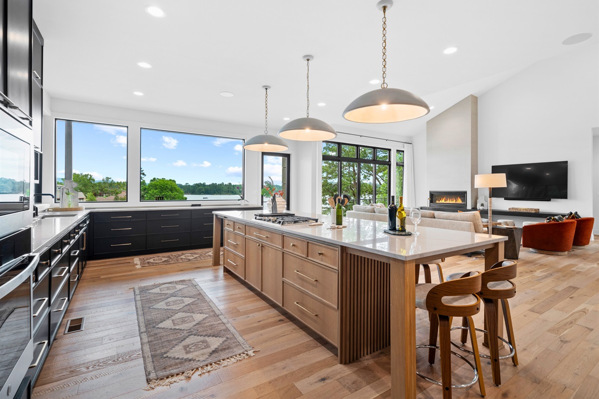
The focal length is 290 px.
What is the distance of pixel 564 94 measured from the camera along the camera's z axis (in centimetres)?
666

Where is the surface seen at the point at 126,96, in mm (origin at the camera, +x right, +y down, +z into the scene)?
(-2822, -1690, 4812)

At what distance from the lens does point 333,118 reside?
22.3ft

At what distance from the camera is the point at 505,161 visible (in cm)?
770

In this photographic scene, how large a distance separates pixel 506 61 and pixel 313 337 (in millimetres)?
4131

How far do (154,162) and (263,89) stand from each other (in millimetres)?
2812

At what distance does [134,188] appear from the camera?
221 inches

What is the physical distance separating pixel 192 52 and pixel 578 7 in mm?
4132

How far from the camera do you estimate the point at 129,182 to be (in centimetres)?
559

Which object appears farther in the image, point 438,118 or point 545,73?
point 438,118

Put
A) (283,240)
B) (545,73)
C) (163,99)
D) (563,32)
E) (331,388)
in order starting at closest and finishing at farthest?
1. (331,388)
2. (283,240)
3. (563,32)
4. (163,99)
5. (545,73)

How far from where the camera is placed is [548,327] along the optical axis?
244 cm

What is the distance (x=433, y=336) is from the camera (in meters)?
1.93

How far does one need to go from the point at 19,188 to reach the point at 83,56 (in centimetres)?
300

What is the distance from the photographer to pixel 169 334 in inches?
90.6

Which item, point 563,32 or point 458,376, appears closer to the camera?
point 458,376

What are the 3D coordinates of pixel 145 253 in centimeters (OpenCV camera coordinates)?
(-268, 94, 512)

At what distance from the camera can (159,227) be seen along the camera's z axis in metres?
5.23

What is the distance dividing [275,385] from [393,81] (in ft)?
13.6

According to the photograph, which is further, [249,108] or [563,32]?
[249,108]

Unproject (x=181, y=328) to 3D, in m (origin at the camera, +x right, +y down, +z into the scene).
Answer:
(-0.96, 1.05, 2.41)

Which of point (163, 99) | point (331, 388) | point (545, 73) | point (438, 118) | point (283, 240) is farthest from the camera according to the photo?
point (438, 118)

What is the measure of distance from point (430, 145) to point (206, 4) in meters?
7.83
